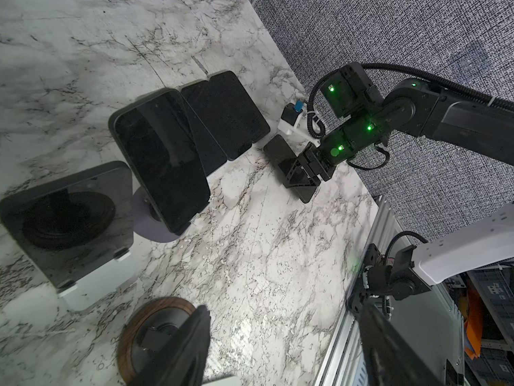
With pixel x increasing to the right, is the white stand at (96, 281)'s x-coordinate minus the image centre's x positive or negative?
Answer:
negative
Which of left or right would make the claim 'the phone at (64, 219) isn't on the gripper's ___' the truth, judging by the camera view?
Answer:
right
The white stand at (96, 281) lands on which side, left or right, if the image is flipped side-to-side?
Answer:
right
